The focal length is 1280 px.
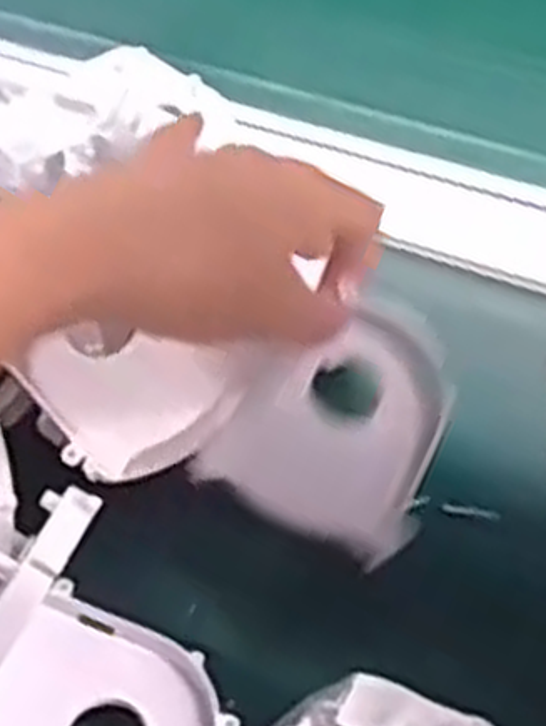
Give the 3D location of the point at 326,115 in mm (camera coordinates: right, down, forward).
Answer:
(25, -115, 591)

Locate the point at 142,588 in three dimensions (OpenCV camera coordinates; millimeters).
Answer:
(-44, 75, 434)

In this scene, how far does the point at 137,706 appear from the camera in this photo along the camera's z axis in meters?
0.402

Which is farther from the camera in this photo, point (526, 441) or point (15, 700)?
point (526, 441)

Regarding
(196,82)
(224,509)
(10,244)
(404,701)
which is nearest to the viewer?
(10,244)

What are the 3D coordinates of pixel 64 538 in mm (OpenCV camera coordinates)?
(-60, 50, 370)

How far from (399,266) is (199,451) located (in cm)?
13.2

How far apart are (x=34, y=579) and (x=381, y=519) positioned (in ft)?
0.398

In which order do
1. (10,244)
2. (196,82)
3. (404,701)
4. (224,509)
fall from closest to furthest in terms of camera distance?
(10,244)
(404,701)
(224,509)
(196,82)

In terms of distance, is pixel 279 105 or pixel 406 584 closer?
pixel 406 584

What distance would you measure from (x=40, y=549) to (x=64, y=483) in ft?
0.099

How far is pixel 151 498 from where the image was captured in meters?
0.427

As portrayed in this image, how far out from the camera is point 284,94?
58.3 centimetres

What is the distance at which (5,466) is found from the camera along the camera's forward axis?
0.410m

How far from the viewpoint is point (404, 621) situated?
0.441m

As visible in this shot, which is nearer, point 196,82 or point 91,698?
point 91,698

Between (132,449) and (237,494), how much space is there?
0.047 meters

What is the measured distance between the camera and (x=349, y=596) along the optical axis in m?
0.440

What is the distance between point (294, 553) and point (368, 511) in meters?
0.030

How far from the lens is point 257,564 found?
43.7 centimetres

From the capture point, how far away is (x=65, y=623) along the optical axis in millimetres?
409

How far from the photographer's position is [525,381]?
483 millimetres

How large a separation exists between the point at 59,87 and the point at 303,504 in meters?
0.246
